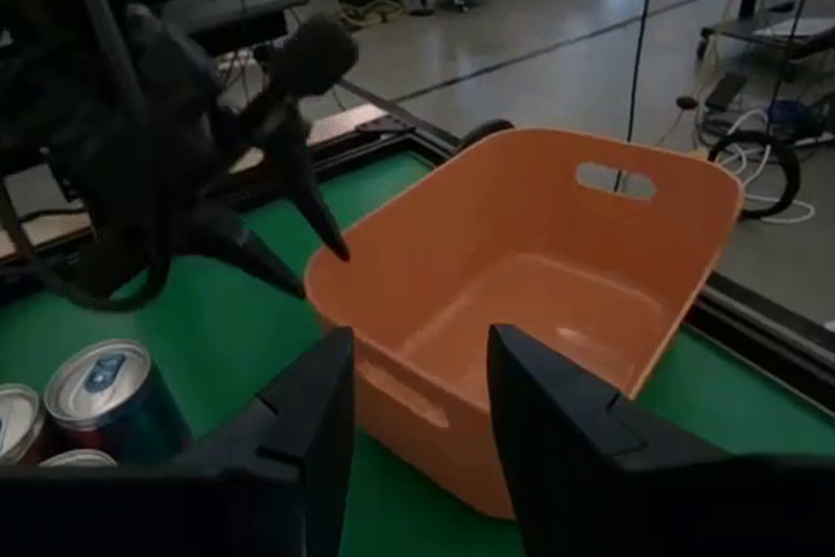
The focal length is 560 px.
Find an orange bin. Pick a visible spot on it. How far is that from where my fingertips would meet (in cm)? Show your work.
Where the fingertips would meet: at (409, 347), depth ≈ 10.9 cm
Orange bin: at (506, 243), depth ≈ 50.1 cm
Ahead = object depth - fingertip depth = 50.1 - 10.9 = 39.2 cm
Right of the fingertips ≈ 12.5 cm
Down from the fingertips ≈ -2.7 cm
Distance = √(ahead² + right² + down²) = √(39.2² + 12.5² + (-2.7)²) = 41.2 cm
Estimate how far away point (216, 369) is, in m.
0.45
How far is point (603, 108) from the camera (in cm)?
261.7
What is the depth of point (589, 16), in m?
3.73
